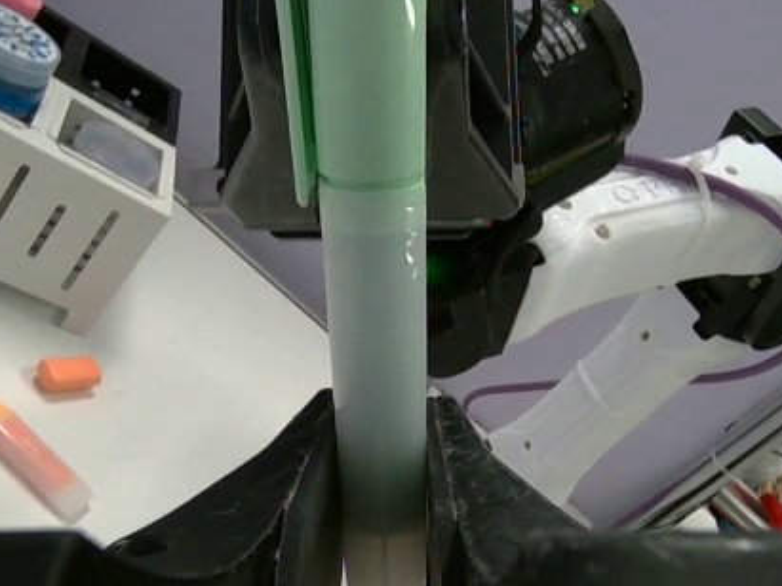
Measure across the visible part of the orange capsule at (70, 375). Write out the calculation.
Actual size ≈ 4.3 cm
Edge pixels: (35, 375), (101, 375)
Size in the image = 101 - 35 = 66 px
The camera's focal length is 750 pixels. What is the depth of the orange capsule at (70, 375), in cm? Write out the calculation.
Depth = focal length * actual size / size in the image = 750 * 4.3 / 66 = 48.9 cm
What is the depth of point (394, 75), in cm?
8.3
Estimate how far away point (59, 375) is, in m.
0.507
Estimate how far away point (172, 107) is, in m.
0.647
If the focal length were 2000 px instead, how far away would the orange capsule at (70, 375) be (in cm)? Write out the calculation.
Depth = focal length * actual size / size in the image = 2000 * 4.3 / 66 = 130.3 cm
